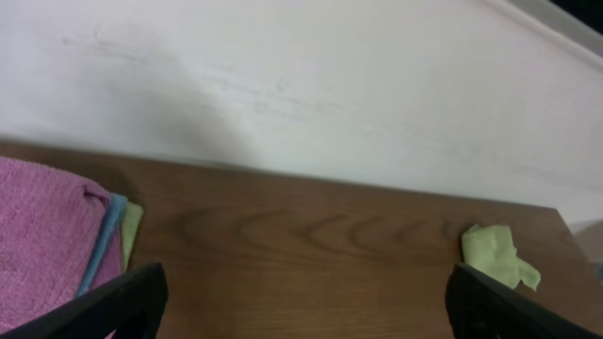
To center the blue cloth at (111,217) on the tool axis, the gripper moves 20 centimetres to the left and 11 centimetres down.
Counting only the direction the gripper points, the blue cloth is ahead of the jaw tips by 19 centimetres.
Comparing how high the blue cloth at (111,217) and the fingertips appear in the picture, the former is higher.
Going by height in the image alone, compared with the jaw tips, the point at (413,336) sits lower.
